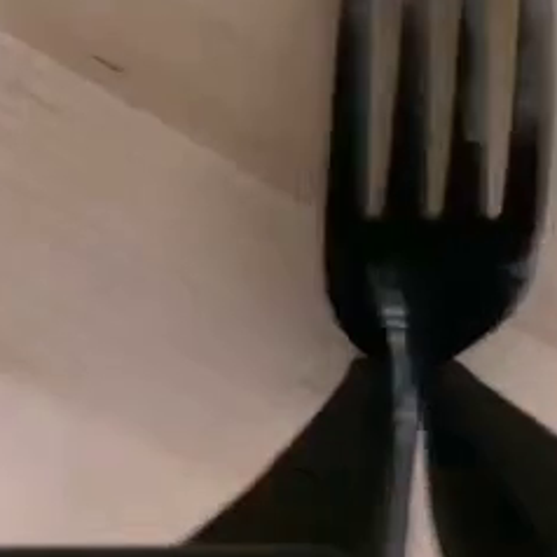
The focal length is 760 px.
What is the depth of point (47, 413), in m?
0.101
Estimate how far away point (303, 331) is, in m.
0.094
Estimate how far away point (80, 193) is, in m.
0.085
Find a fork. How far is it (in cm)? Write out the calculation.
Position in the image: (429, 272)
Endpoints: (327, 241), (532, 256)
Apparent size = √((532 − 327)² + (256 − 241)²) = 206 px
Actual size ≈ 2.3 cm
Distance from the camera = focal length × actual size ÷ apparent size = 760 × 2.3 ÷ 206 = 8.5 cm
